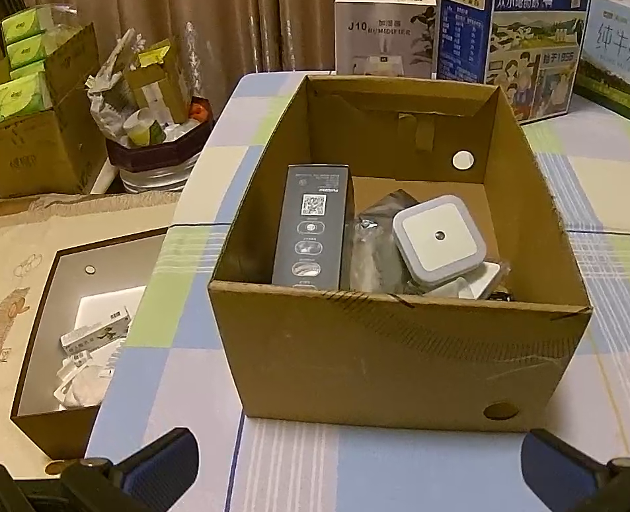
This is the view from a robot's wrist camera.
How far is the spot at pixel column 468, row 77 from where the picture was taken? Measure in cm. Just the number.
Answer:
61.4
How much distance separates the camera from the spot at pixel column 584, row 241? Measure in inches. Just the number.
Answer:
19.0
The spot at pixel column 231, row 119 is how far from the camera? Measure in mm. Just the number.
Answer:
730
